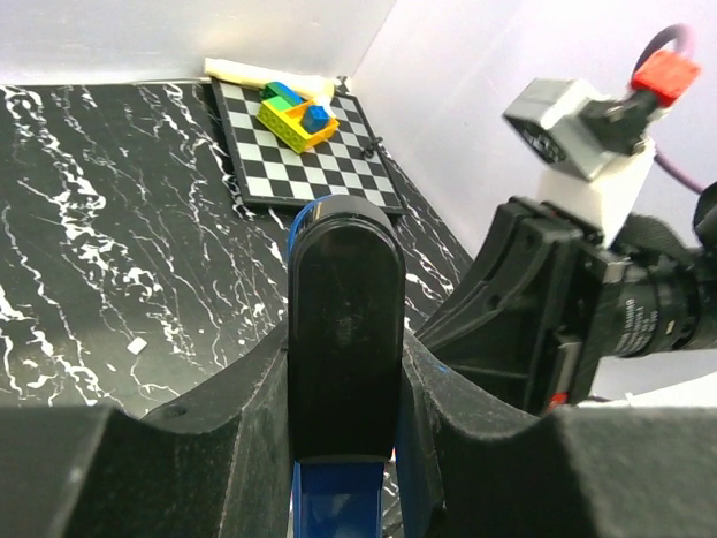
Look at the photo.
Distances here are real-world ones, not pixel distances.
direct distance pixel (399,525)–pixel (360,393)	0.484 m
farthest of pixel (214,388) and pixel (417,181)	pixel (417,181)
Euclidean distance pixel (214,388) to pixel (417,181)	0.881 m
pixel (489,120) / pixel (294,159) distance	0.364 m
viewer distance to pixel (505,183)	0.828 m
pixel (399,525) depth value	0.517 m
